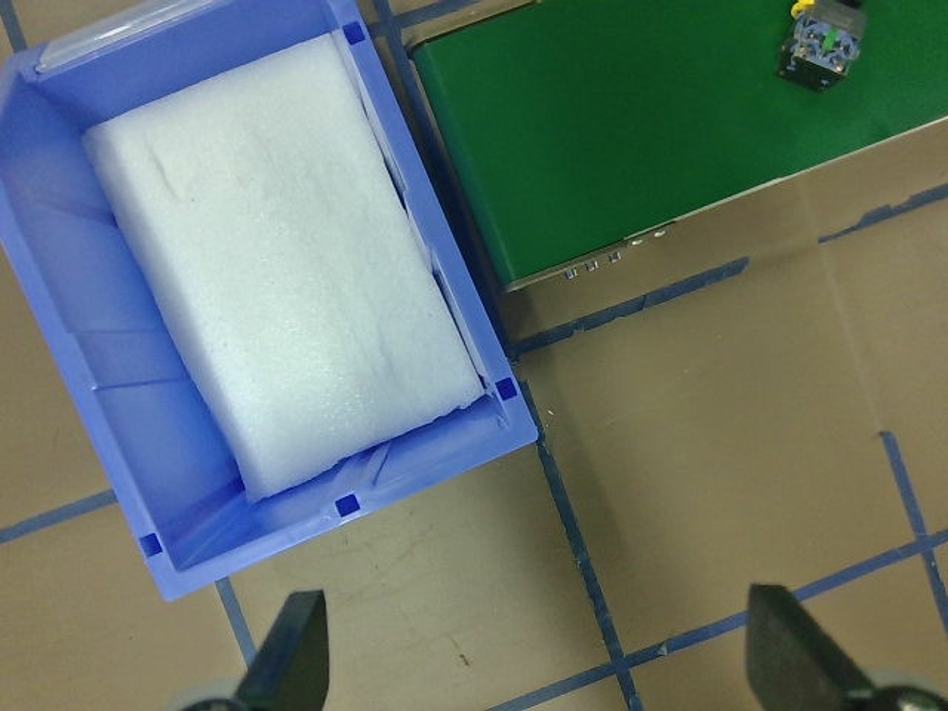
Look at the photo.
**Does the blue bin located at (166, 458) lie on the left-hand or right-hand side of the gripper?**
Left

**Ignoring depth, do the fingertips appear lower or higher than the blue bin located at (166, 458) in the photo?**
Lower

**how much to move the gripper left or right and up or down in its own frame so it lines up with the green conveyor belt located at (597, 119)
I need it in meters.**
Right 0.058 m / up 0.172 m

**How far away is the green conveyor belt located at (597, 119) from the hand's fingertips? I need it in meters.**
0.319 m

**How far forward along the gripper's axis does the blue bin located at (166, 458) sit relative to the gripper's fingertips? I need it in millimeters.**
208 mm

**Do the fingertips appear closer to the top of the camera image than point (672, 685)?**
Yes

